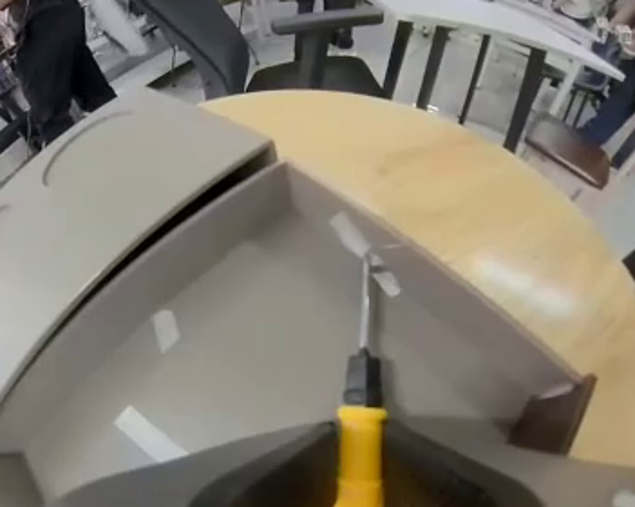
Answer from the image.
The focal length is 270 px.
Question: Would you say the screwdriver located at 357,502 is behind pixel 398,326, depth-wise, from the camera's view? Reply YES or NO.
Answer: NO

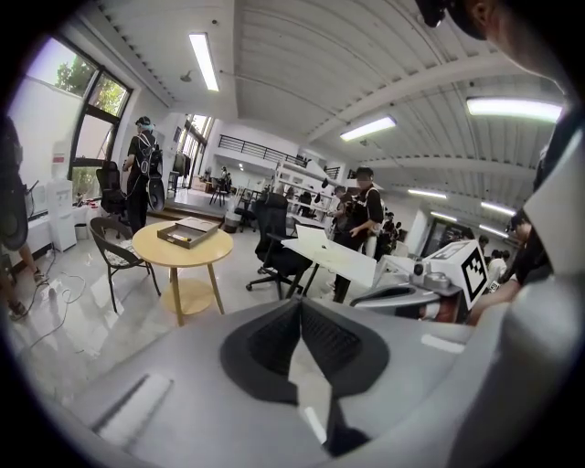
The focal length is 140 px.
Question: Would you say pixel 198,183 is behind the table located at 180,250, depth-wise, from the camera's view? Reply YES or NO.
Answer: YES

